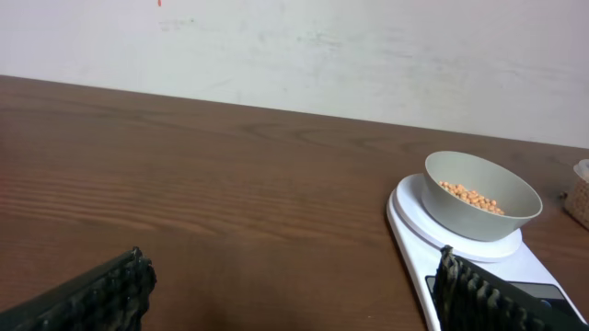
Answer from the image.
I want to know the distance between the gripper fingertips and the white scale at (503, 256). [cm]

30

